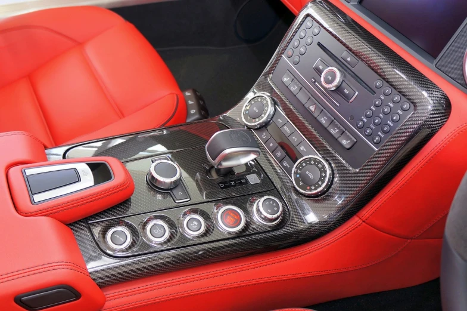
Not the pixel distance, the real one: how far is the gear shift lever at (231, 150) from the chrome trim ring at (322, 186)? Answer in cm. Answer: about 12.0cm
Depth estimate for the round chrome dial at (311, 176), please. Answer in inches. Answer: about 32.0in
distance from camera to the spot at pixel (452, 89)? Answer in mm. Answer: about 763mm
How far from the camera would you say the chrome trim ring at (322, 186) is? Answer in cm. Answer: about 80.4cm
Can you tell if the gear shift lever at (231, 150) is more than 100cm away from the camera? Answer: no
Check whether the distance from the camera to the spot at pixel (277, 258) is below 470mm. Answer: no
